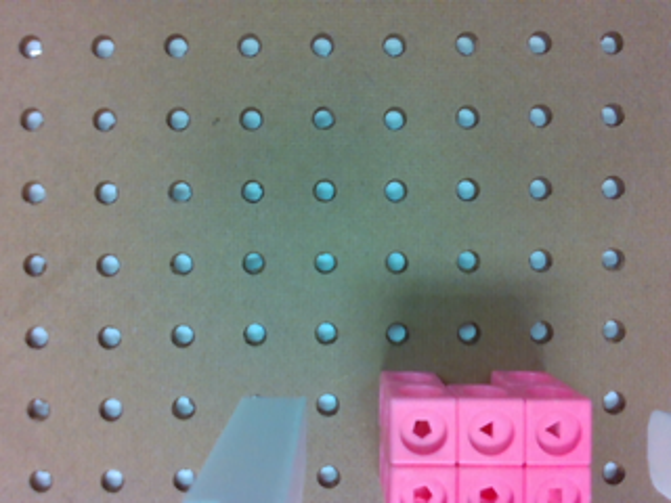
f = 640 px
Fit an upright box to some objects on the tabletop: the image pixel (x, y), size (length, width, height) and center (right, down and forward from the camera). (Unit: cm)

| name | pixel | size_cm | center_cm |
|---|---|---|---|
| pink plastic block | [418, 418] | [2.2, 2.1, 4.1] | [2.3, 5.0, 20.3] |

